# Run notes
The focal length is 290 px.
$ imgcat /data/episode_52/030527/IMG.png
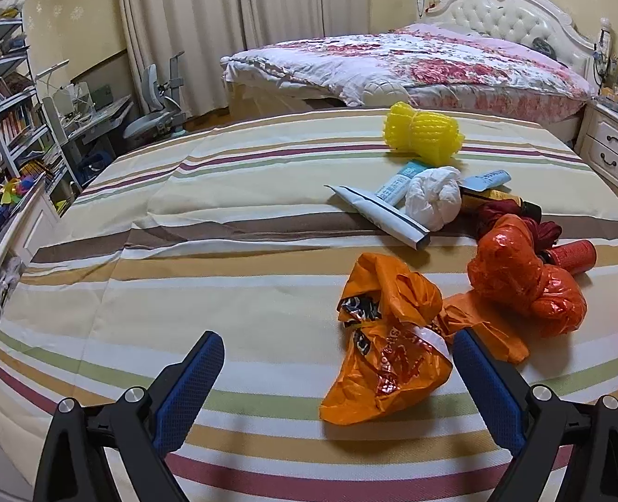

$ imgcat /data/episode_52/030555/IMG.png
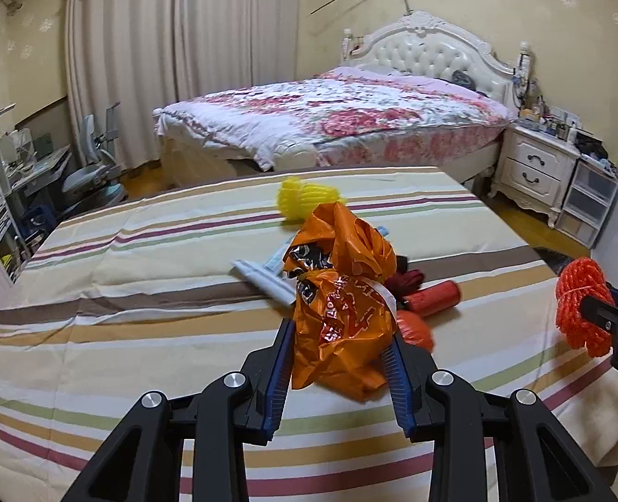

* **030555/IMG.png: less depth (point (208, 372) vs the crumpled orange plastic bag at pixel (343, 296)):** the crumpled orange plastic bag at pixel (343, 296)
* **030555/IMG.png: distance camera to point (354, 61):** 243.2 cm
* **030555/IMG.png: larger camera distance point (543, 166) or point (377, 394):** point (543, 166)
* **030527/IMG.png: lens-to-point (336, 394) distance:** 10.4 cm
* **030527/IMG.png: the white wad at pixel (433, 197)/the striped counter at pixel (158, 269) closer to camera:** the white wad
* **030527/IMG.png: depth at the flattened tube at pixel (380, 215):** 18.2 cm
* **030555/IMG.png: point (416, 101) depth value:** 112.6 cm
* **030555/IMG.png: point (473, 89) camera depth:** 159.3 cm
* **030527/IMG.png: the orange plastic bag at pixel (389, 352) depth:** 10.3 cm
